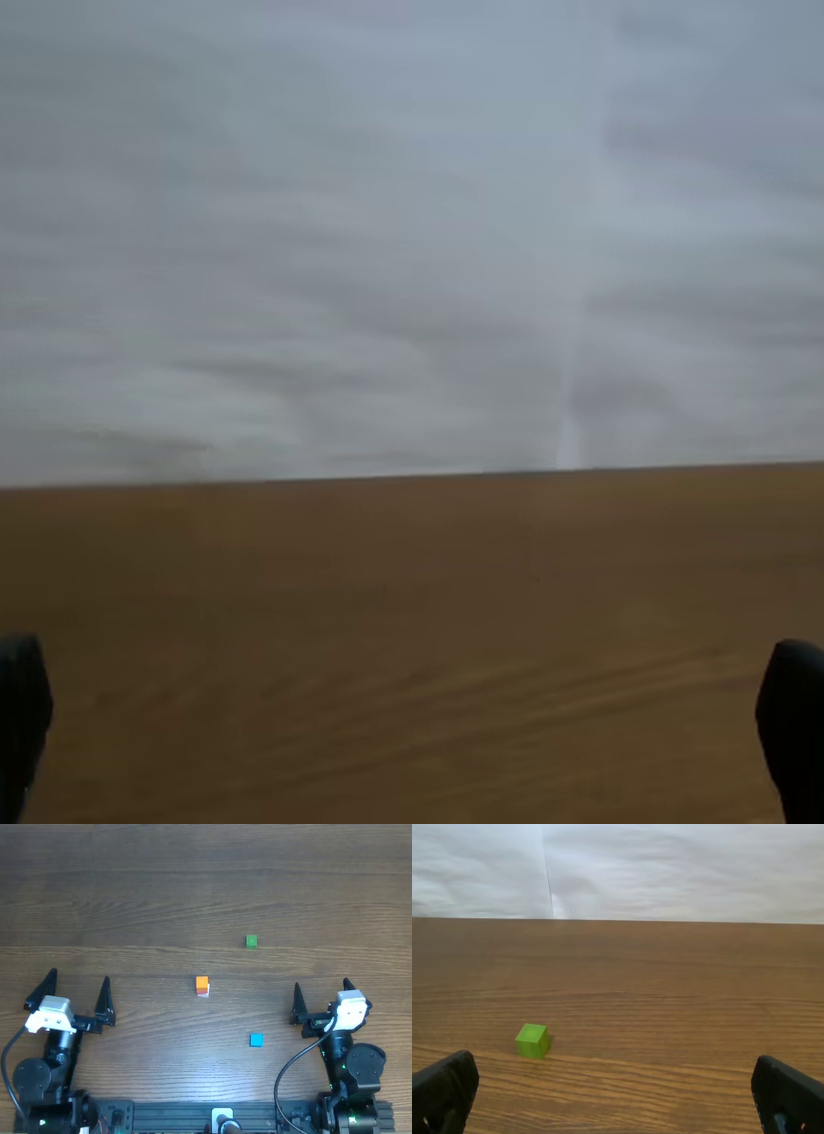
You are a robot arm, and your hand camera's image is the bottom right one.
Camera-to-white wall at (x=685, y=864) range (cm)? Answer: Around 56.1 cm
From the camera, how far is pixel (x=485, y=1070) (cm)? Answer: Around 30.5 cm
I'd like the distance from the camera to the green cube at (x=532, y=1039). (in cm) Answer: Around 31.2 cm
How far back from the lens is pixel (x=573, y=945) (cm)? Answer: Around 54.4 cm
